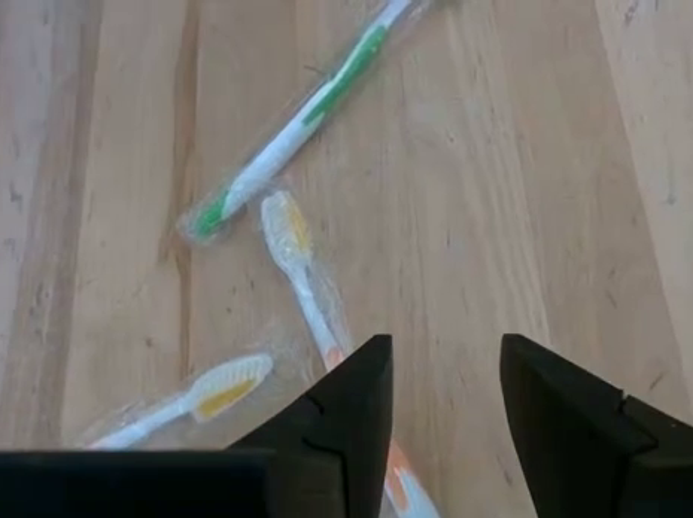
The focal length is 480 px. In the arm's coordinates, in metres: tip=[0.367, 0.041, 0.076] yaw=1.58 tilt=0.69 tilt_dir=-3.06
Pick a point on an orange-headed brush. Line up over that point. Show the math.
Orange-headed brush: at (294, 259)
Where the gripper would land: (441, 384)
Error right in the image ≈ -0.058 m
Error up in the image ≈ 0.049 m
Image right, in the arm's axes = (cos(yaw), sin(yaw)) = (cos(1.58), sin(1.58)) = (-0.009, 1.000)
Image up, in the arm's axes = (-sin(yaw), cos(yaw)) = (-1.000, -0.009)
Move = error right × image right + error up × image up = -0.058 × (-0.009, 1.000) + 0.049 × (-1.000, -0.009) = (-0.048, -0.058) m
Goal = tip + move = (0.367, 0.041) + (-0.048, -0.058) = (0.319, -0.017) m
Distance to move = √((-0.048)² + (-0.058)²) = 0.075 m
Already lined up (within 0.02 m)? 0.075 ≥ 0.02, so no
